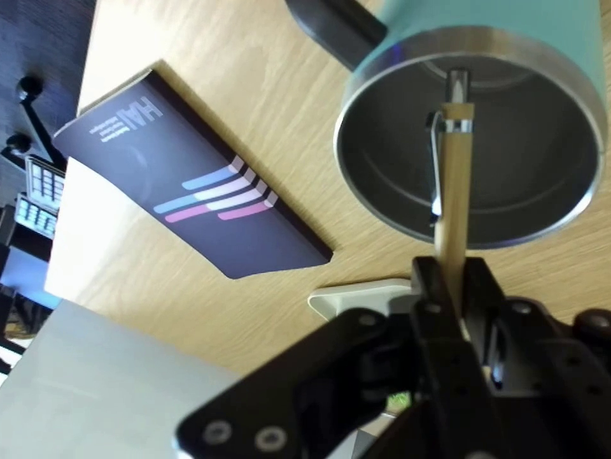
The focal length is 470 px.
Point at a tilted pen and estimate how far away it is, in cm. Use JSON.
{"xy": [456, 178], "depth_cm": 14.9}
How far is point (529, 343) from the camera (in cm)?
10.8
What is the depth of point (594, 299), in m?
0.404
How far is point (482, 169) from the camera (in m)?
0.196
